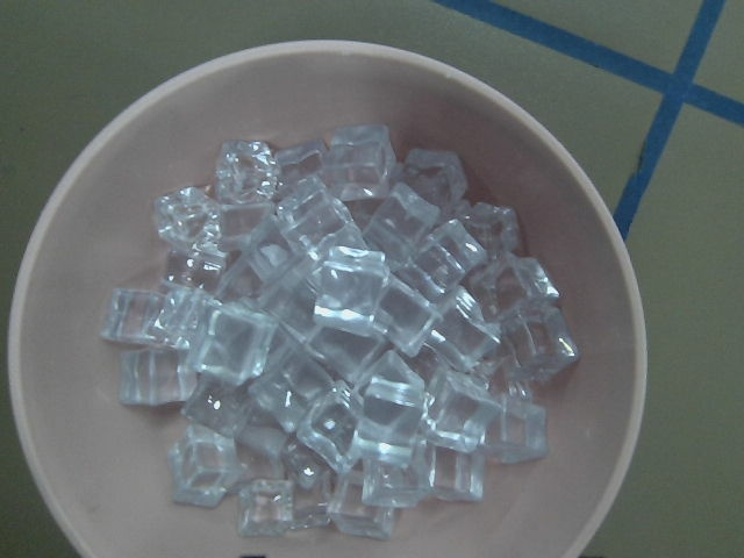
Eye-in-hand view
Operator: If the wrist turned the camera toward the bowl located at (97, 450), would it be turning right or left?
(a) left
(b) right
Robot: (a)
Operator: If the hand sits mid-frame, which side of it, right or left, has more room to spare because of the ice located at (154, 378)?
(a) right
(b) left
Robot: (a)
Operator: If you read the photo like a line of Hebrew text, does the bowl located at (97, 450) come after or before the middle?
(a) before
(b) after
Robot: (b)
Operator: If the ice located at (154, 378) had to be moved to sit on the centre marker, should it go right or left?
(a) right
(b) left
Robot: (a)
